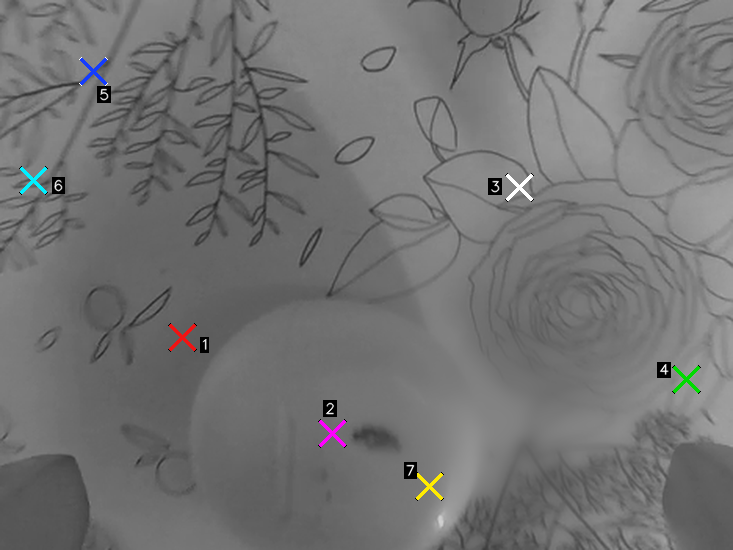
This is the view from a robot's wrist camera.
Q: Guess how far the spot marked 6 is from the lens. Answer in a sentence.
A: The depth at the spot marked 6 is 11.3 cm.
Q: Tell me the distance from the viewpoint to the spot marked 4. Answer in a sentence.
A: In this image, the depth of the spot marked 4 is roughly 10.9 cm.
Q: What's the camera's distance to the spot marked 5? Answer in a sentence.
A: Looking through the camera, the spot marked 5 is about 10.7 cm away.
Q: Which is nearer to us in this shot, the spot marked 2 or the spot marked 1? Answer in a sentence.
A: Comparing the spot marked 2 with the spot marked 1, the nearer to the camera is the spot marked 2.
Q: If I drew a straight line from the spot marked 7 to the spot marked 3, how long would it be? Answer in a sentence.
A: Between the spot marked 7 and the spot marked 3, the distance is 5.1 cm.
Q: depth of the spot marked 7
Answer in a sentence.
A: The distance between the lens and the spot marked 7 is 9.8 cm.
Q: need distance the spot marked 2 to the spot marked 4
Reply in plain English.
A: Straight-line distance, the spot marked 2 to the spot marked 4: 6.4 cm.
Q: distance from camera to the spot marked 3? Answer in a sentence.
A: The z-distance from the camera to the spot marked 3 is 10.4 cm.
